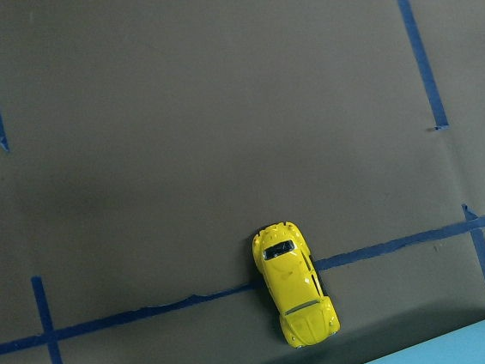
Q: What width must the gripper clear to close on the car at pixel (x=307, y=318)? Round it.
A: 4 centimetres
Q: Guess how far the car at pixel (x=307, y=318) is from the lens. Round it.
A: 32 centimetres
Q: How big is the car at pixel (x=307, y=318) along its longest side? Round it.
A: 11 centimetres
